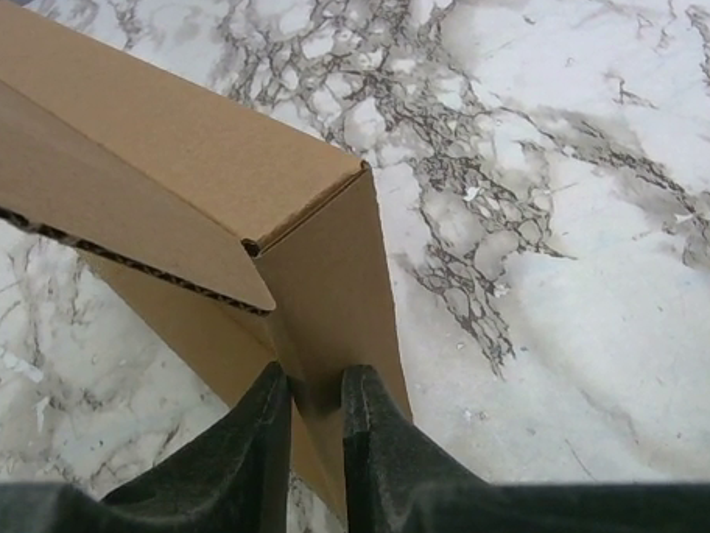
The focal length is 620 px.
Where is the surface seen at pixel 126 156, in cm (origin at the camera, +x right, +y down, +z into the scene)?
(-4.9, -2.3, 13.2)

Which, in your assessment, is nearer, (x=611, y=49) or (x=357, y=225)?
(x=357, y=225)

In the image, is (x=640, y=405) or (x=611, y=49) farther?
(x=611, y=49)

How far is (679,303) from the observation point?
0.719ft

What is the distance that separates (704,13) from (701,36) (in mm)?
18

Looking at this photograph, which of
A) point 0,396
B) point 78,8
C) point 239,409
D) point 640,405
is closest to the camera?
point 239,409

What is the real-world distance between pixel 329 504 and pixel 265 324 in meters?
0.110

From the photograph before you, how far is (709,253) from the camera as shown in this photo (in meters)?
0.228

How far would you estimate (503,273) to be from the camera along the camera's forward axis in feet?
0.819

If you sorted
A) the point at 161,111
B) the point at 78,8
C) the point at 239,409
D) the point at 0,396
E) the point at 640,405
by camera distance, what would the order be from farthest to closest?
the point at 78,8
the point at 0,396
the point at 640,405
the point at 161,111
the point at 239,409

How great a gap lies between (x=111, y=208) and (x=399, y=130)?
249 mm

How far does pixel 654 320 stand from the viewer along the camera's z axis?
0.717ft

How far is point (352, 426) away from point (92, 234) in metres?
0.050

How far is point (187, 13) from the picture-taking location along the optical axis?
18.83 inches

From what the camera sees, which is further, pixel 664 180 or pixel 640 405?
pixel 664 180

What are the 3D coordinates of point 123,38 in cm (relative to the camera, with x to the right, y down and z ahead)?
(-18.3, -18.0, 49.0)

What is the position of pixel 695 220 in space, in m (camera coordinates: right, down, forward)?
(0.131, -0.018, 0.238)

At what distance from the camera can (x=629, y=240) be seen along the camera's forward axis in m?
0.241

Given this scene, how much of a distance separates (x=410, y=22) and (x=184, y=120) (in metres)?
0.275

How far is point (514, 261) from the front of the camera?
0.252m

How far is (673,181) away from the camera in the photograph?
0.252m

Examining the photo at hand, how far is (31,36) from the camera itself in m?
0.180

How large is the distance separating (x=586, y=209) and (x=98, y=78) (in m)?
0.191
